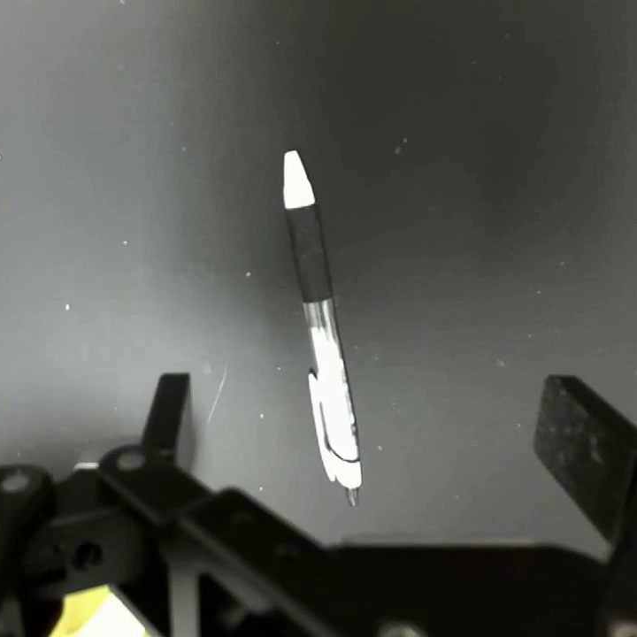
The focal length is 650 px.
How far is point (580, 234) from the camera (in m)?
0.239
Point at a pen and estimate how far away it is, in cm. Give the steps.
Pixel: (333, 405)
Edges: (287, 152), (349, 502)
Size in the image = sqrt((349 - 287)^2 + (502 - 152)^2) = 355 px
Actual size: about 14.2 cm
Depth = focal length * actual size / size in the image = 650 * 14.2 / 355 = 26.0 cm
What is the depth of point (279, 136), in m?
0.231
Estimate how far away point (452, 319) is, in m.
0.247
